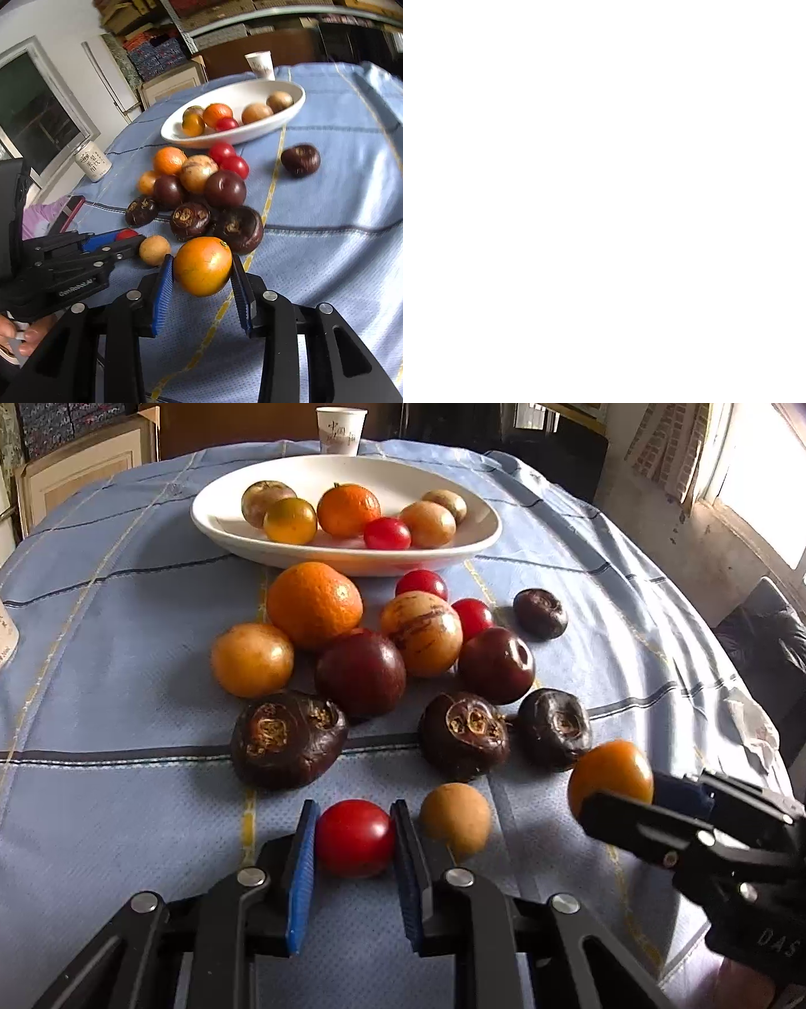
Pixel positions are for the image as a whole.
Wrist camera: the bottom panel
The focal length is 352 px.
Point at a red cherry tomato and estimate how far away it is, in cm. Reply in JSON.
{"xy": [355, 837], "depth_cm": 10.6}
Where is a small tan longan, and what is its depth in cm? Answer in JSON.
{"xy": [453, 817], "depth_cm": 11.4}
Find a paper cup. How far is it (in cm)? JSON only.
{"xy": [340, 430], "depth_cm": 36.0}
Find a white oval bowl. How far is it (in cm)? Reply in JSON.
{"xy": [223, 518], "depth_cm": 24.4}
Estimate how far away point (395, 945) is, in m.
0.105
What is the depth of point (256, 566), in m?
0.225
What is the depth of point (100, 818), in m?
0.122
